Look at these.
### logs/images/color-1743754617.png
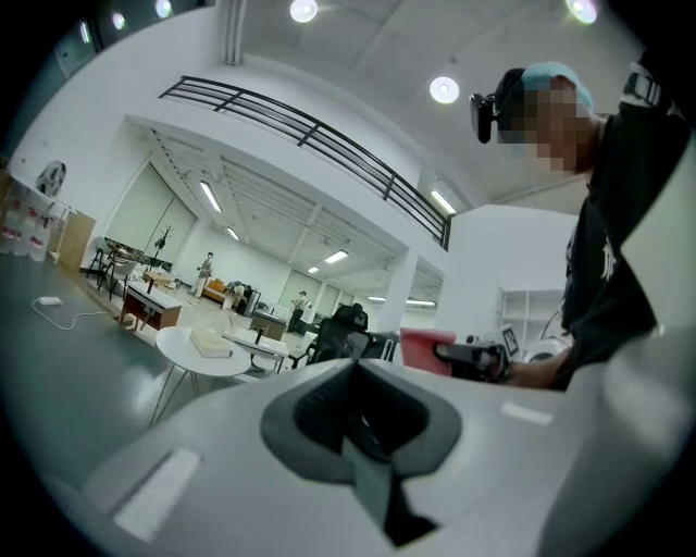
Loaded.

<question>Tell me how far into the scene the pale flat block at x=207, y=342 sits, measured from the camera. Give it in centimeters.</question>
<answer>66 cm.</answer>
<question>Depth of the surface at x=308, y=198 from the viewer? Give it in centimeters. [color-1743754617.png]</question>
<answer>259 cm.</answer>
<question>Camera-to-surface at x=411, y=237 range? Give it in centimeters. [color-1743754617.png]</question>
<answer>252 cm.</answer>
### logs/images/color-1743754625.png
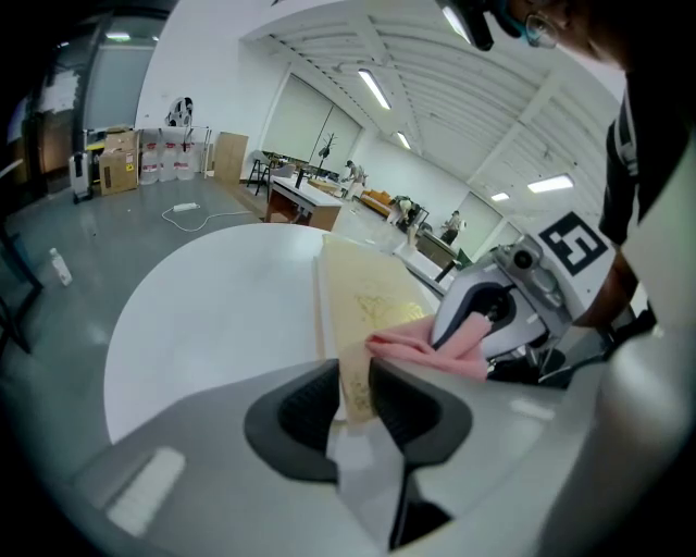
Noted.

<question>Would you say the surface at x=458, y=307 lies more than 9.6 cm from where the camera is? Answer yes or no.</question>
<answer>Yes.</answer>
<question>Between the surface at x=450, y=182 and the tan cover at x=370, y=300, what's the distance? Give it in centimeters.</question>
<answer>648 cm.</answer>
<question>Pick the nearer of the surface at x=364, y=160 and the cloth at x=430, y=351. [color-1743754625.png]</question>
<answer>The cloth at x=430, y=351.</answer>
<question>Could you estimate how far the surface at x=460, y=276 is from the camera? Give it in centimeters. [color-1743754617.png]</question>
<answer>252 cm.</answer>
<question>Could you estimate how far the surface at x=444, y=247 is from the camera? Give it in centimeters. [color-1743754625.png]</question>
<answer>296 cm.</answer>
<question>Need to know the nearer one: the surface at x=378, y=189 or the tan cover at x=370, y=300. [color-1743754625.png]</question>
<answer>The tan cover at x=370, y=300.</answer>
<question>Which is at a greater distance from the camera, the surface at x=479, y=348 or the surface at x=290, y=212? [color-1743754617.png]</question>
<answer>The surface at x=290, y=212.</answer>
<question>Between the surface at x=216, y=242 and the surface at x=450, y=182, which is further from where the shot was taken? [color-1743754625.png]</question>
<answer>The surface at x=450, y=182.</answer>
